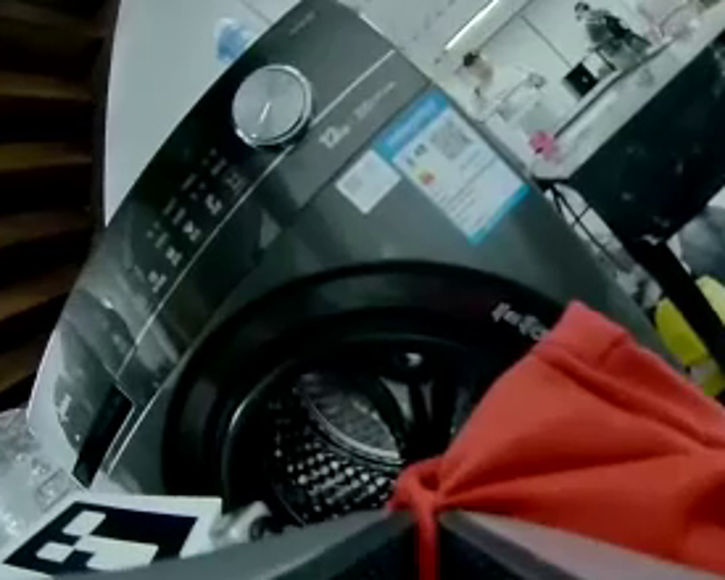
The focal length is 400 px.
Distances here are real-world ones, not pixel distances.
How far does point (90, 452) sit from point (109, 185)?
1.662 metres

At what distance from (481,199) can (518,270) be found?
0.204ft

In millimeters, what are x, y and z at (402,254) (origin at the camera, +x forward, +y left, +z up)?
(298, -29, 27)

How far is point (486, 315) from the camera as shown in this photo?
31.0 cm

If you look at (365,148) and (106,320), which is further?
(106,320)

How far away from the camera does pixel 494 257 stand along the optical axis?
0.951 ft

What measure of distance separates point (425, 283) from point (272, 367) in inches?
6.05

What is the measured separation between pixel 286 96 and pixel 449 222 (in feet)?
0.510

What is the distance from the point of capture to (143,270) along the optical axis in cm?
33.5

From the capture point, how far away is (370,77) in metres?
0.292

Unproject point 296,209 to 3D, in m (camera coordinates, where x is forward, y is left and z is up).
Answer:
(0.307, 0.051, 0.062)

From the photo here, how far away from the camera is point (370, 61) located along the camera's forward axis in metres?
0.292

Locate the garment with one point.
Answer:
[668,441]

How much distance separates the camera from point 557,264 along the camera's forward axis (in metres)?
0.289

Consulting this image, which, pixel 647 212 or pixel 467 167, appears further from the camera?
pixel 647 212

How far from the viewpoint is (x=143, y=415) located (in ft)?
1.187

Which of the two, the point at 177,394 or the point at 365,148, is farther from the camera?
the point at 177,394

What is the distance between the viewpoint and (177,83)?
151.0 centimetres

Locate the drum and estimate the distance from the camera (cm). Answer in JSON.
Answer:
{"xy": [322, 431], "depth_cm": 82.1}
